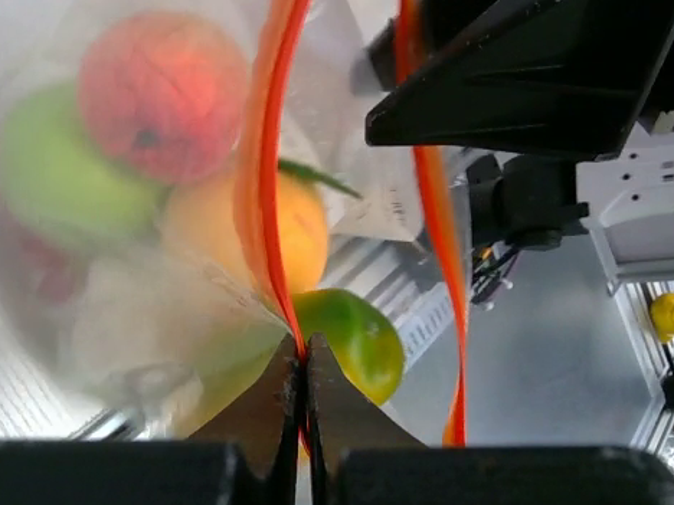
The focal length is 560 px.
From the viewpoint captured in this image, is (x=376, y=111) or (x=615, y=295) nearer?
(x=376, y=111)

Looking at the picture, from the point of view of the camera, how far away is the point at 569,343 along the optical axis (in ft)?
2.416

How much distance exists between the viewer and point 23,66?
347mm

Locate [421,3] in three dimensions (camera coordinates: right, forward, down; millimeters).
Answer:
(31, 214, -94)

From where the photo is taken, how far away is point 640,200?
457 mm

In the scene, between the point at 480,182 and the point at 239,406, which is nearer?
the point at 239,406

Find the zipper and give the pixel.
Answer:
(275,141)

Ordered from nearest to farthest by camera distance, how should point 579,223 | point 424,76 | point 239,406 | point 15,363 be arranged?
1. point 239,406
2. point 424,76
3. point 15,363
4. point 579,223

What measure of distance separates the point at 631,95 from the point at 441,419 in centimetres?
45.2

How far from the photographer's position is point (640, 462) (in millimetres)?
34

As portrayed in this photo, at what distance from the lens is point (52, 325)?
34.1cm

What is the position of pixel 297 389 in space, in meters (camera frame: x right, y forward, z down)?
(-0.008, 0.107, 0.026)

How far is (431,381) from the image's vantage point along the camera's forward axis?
1.842 feet

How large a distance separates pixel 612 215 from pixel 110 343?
1.304ft

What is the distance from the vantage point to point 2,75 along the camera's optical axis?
33.9 centimetres

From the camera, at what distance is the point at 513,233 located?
0.524 meters

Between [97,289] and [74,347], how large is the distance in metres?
0.039

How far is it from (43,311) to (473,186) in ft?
1.331
